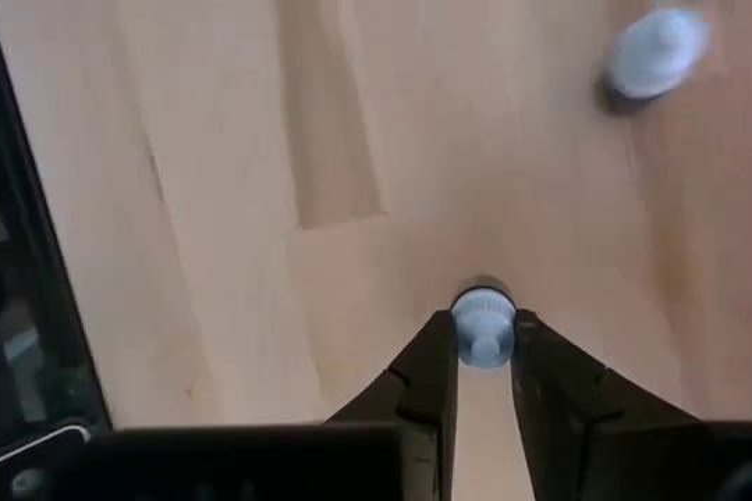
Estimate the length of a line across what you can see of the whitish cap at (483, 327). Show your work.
Actual size ≈ 2.0 cm
Edge pixels: (483, 287), (483, 368)
Size in pixels = 368 - 287 = 81 px
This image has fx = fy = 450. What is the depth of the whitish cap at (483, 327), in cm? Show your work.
Depth = focal length × actual size / size in pixels = 450 × 2.0 / 81 = 11.1 cm
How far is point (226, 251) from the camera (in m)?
0.164
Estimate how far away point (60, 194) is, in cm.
17.2
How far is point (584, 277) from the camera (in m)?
0.144
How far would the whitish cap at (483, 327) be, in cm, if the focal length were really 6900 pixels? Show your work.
Depth = focal length × actual size / size in pixels = 6900 × 2.0 / 81 = 170.4 cm
